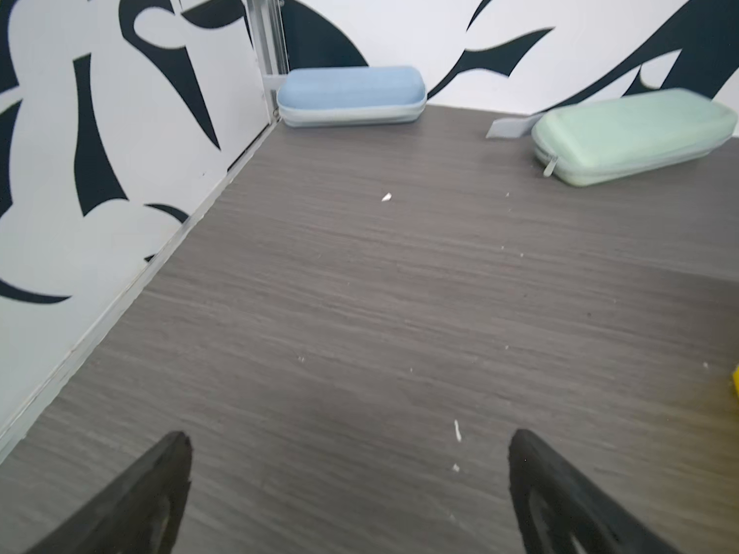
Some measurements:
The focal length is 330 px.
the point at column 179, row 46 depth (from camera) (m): 0.308
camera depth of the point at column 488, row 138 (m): 0.404
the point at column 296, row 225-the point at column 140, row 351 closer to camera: point at column 140, row 351
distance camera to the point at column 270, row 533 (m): 0.157
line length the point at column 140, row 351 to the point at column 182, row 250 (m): 0.096
